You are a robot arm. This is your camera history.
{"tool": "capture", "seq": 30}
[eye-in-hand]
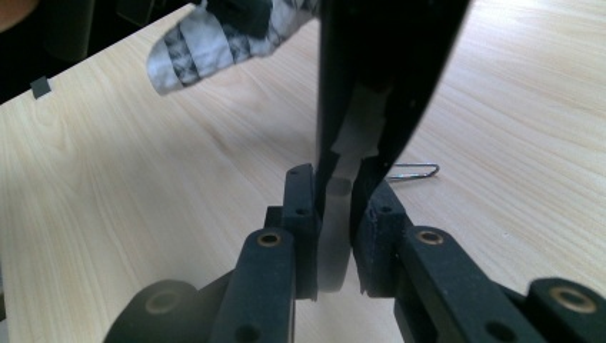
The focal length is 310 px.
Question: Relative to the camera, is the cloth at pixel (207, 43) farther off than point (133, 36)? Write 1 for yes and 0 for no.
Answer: 0

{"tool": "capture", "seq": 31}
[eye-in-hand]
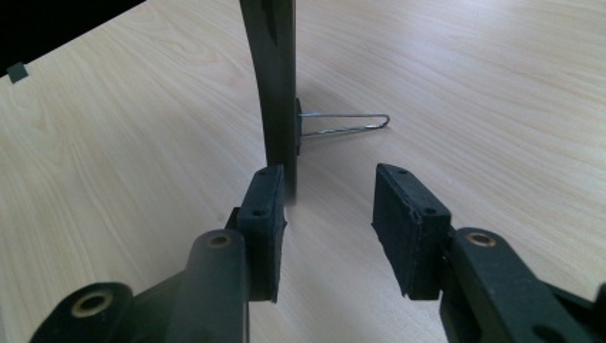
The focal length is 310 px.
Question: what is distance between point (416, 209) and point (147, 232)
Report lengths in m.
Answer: 0.210

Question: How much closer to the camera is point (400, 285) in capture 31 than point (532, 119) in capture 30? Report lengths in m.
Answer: 0.144

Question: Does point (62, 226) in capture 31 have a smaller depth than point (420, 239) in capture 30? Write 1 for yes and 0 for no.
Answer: 0

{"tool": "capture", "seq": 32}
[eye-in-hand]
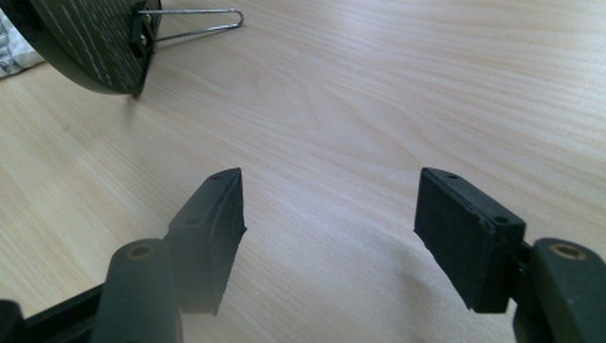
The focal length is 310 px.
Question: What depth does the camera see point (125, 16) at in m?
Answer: 0.201

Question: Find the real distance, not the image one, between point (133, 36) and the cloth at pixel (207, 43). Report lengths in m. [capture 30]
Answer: 0.332

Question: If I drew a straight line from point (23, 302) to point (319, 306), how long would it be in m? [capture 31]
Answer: 0.205

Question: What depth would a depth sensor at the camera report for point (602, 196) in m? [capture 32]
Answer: 0.128

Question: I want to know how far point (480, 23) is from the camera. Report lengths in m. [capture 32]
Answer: 0.194

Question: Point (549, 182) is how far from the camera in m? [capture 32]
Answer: 0.135

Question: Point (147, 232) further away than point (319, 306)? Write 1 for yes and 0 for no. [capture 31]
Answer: 1

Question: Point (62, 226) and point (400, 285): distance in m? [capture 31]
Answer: 0.271

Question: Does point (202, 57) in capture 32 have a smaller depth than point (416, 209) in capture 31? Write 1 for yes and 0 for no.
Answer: 0

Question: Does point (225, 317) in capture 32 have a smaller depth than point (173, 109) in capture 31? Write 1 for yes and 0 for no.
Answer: 1

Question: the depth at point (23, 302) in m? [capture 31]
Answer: 0.213

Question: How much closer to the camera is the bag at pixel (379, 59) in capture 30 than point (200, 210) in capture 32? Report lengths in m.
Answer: 0.029

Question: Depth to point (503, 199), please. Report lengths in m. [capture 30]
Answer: 0.198

